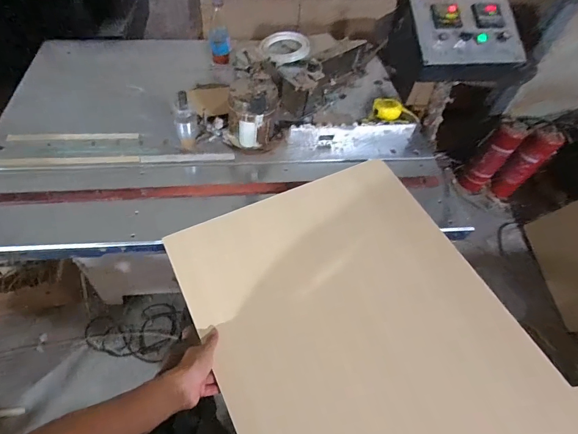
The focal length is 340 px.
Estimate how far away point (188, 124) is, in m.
0.806
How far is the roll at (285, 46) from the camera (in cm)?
116.3
